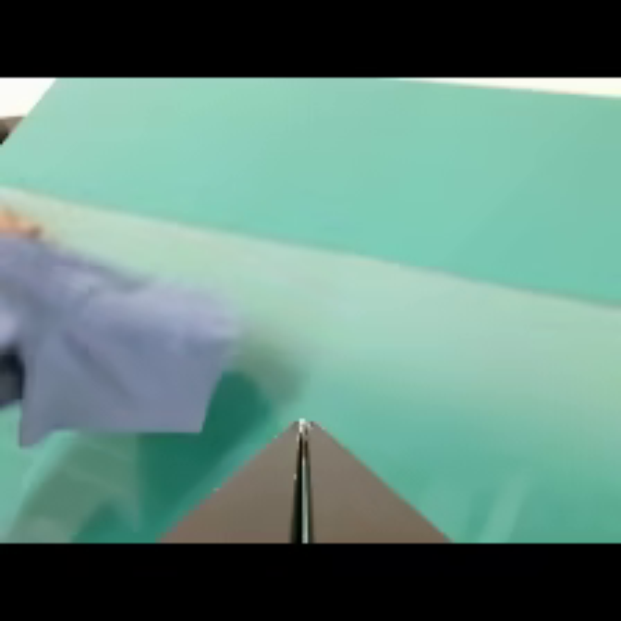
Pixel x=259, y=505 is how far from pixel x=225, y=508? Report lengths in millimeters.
6 mm
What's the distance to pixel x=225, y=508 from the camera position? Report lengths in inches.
4.6 in
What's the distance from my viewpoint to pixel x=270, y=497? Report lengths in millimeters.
120 mm
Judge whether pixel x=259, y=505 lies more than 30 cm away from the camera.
Nope
